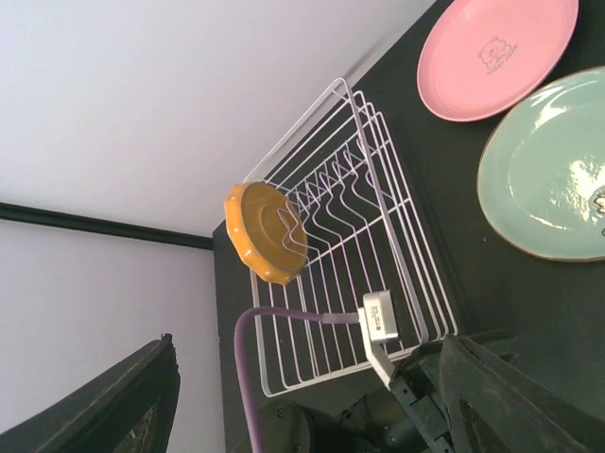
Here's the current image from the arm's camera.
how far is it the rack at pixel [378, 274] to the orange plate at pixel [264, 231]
About 0.195 m.

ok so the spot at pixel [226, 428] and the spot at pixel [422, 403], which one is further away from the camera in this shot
The spot at pixel [226, 428].

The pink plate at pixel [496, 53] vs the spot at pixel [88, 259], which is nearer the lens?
The pink plate at pixel [496, 53].

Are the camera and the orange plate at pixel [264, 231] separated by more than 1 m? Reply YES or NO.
NO.

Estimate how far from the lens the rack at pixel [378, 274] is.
About 0.568 m.

